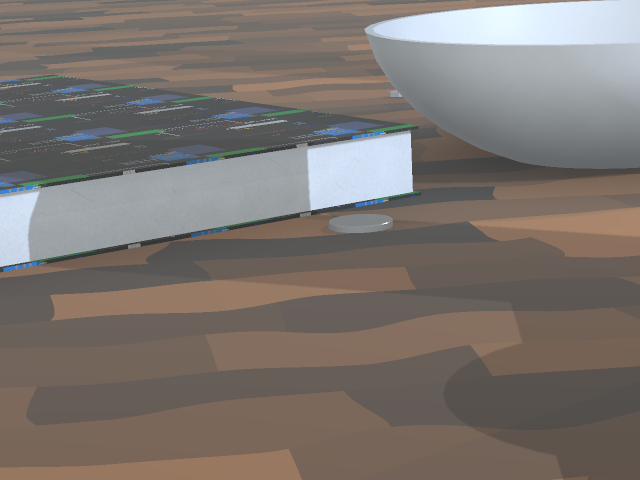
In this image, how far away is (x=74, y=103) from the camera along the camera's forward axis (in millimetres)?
624

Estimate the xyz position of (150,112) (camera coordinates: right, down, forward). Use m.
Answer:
(-0.057, -0.043, 0.590)

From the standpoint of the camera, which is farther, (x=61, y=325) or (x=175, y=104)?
(x=175, y=104)

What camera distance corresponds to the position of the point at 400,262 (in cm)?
44.5

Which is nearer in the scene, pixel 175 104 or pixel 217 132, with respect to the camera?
pixel 217 132

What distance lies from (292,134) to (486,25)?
0.529 feet

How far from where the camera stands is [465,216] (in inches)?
19.65

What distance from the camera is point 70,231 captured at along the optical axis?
0.468 m

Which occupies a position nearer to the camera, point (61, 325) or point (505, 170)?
point (61, 325)

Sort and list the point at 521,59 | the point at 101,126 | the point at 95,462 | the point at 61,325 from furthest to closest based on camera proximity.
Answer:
the point at 101,126 > the point at 521,59 > the point at 61,325 > the point at 95,462

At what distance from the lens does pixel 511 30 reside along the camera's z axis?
0.664m

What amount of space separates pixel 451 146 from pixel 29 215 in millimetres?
208

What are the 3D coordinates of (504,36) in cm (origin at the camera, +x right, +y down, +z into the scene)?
(7.0, -7.7, 66.2)

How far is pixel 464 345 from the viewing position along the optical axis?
36.5cm

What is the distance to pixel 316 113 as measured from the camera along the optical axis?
0.568 meters

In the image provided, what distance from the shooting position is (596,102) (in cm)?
52.3

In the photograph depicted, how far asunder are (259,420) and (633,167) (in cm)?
27.3

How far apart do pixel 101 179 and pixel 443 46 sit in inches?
4.89

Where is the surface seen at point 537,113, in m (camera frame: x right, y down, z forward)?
(0.066, -0.039, 0.533)

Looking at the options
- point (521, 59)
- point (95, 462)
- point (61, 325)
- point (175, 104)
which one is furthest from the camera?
point (175, 104)

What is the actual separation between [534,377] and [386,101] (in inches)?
16.70

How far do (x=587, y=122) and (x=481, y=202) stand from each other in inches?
1.70

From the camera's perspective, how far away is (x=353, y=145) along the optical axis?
20.44 inches
